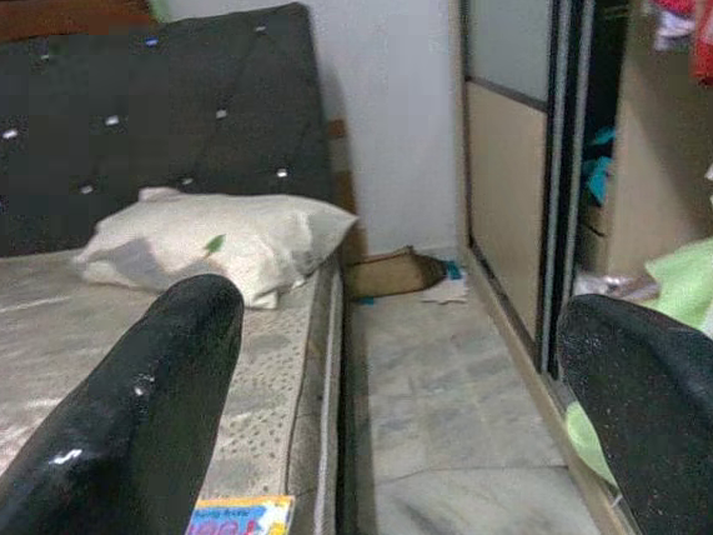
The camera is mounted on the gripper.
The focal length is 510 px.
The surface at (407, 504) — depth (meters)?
1.011 m.
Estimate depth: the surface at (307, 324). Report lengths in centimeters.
94.0 cm.
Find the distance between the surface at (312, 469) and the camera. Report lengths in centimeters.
64.5 cm.
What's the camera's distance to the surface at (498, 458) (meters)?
1.083 m.
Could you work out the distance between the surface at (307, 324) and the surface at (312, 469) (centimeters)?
33.4 cm.
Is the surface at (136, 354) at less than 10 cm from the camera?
Yes.
